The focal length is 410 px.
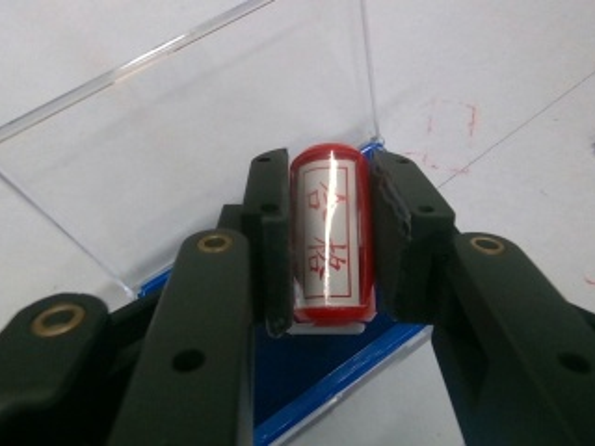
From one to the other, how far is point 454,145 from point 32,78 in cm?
24.1

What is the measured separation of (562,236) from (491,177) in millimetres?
44

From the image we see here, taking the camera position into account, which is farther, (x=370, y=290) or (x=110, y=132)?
(x=110, y=132)

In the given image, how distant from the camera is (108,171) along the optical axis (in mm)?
211

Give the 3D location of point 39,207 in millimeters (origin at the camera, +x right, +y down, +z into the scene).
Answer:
(-129, -8, 203)

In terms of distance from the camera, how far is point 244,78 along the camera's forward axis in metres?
0.230

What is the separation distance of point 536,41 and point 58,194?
0.280 m

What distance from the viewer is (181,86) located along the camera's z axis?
22.9cm

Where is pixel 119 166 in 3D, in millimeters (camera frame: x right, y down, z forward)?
(-93, -30, 212)

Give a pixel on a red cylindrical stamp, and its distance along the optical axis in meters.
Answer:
[331,231], 0.102 meters

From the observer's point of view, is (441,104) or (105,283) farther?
(441,104)

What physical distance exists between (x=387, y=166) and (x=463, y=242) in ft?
0.101

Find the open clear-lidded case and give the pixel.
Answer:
[188, 157]

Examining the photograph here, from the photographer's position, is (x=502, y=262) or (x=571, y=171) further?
(x=571, y=171)

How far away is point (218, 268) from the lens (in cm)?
7.3

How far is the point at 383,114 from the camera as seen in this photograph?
0.220 metres

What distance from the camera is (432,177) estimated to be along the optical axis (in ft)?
0.677

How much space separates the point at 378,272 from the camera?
102 millimetres

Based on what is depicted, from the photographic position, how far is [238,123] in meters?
0.220
